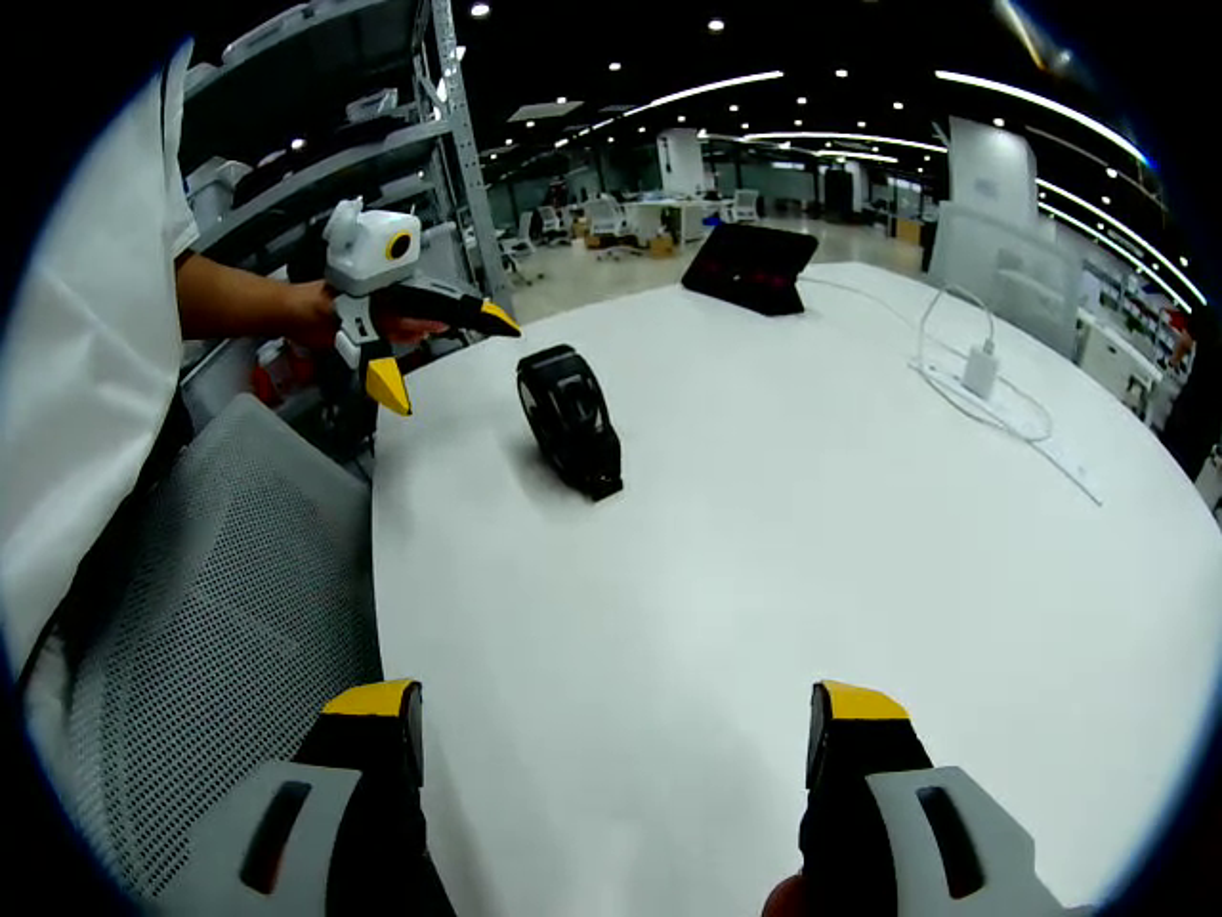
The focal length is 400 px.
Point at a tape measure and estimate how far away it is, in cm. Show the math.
Location: (569, 423)
Opposite edges: (545, 351), (596, 499)
Span in the image = sqrt((596 - 545)**2 + (499 - 351)**2) = 157 px
Physical span ~ 10.8 cm
Distance from the camera = focal length * physical span / span in the image = 400 * 10.8 / 157 = 27.5 cm
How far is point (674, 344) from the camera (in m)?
0.444
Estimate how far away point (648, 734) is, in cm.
16.2
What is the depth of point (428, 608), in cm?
22.4
